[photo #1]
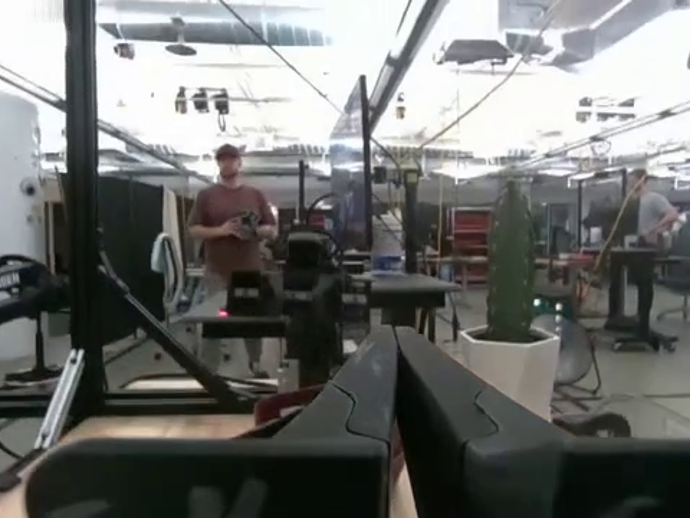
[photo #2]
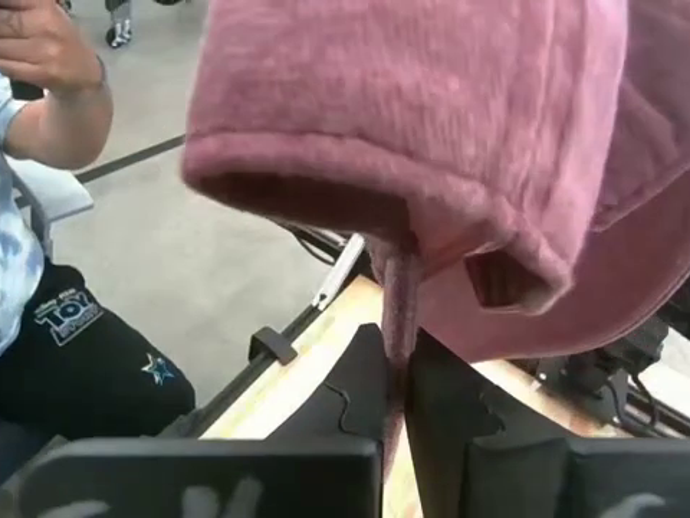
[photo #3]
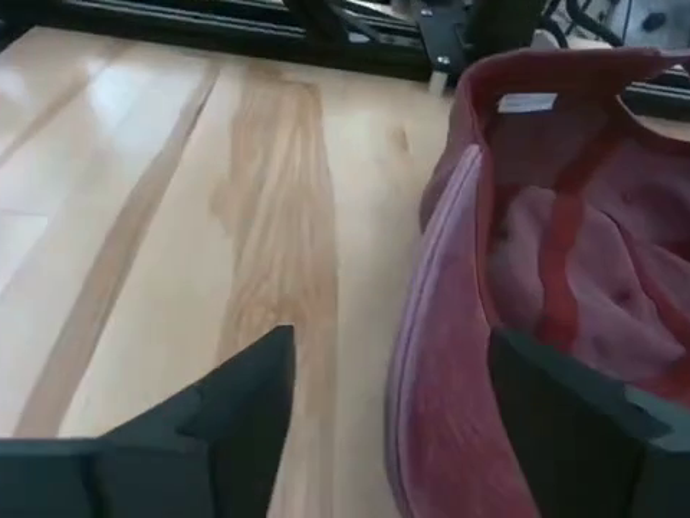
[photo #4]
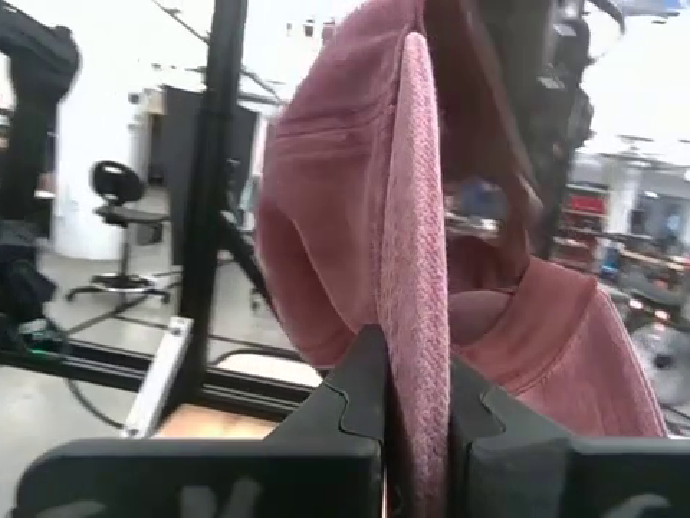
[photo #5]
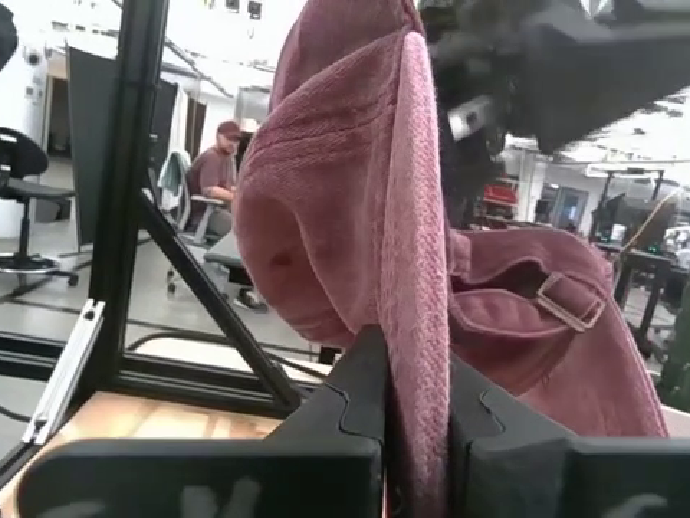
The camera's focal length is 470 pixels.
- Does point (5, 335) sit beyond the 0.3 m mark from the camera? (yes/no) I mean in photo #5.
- Yes
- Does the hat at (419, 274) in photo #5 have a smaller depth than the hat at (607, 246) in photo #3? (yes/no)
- Yes
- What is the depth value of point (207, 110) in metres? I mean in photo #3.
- 0.3 m
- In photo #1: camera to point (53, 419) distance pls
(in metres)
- 0.7 m
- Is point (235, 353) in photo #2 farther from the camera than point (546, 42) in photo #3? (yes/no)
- Yes
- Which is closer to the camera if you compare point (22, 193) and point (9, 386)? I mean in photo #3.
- Point (9, 386)
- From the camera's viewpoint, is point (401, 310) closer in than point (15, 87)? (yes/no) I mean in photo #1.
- Yes
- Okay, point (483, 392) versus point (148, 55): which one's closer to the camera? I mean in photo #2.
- Point (483, 392)
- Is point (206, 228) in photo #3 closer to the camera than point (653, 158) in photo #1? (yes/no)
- Yes
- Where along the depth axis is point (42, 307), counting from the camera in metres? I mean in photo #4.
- 0.6 m
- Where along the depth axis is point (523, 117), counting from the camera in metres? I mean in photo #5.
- 0.2 m
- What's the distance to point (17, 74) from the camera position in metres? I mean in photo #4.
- 0.5 m
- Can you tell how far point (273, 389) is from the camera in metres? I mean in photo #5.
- 0.5 m
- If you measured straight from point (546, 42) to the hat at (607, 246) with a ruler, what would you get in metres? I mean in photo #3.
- 0.2 m
